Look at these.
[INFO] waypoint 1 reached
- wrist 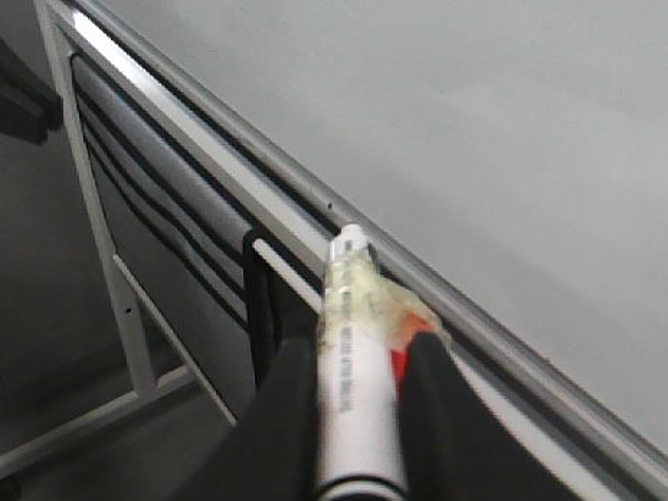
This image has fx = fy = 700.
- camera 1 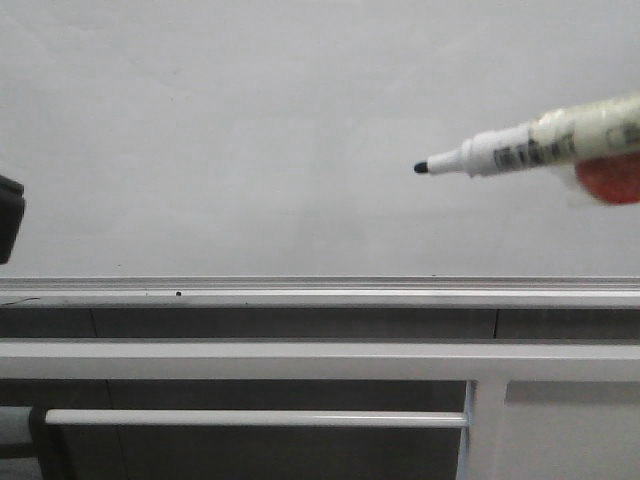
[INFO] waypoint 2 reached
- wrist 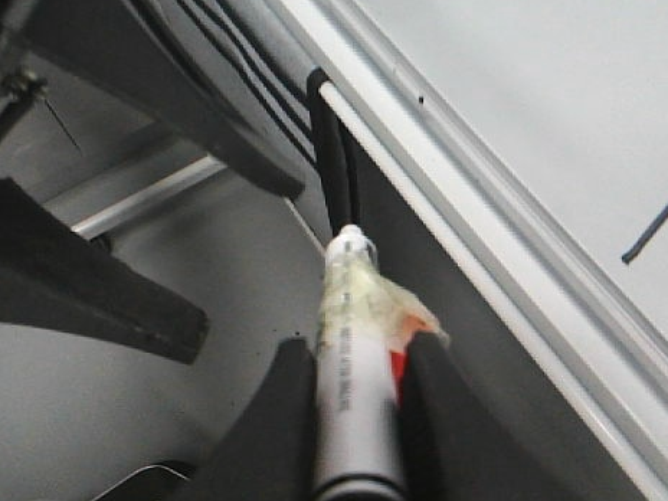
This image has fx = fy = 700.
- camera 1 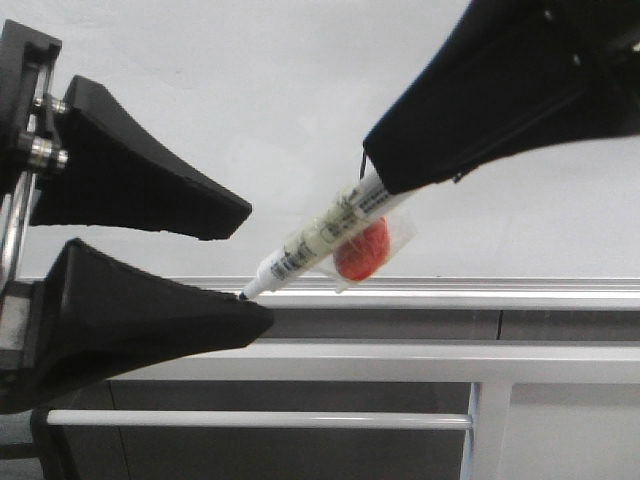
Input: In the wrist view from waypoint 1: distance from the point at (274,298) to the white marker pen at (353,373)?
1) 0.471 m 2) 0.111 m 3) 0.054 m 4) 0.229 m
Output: 1)
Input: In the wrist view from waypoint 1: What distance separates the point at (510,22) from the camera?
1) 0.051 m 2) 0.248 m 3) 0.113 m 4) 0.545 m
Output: 2)
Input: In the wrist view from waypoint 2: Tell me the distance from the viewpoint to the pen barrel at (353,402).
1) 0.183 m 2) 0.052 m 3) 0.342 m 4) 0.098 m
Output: 4)
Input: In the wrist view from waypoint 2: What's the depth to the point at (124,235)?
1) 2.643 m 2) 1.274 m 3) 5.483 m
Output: 2)
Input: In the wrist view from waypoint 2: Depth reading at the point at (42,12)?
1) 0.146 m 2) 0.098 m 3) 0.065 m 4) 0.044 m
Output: 1)
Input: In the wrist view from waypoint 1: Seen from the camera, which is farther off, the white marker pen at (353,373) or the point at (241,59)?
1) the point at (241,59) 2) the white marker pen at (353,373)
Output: 1)
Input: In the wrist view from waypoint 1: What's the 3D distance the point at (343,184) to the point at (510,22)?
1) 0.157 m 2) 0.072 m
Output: 1)
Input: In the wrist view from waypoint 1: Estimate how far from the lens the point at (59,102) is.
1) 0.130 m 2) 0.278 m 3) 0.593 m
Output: 2)
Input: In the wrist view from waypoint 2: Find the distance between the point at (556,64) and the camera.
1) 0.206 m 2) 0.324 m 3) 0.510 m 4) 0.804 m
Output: 1)
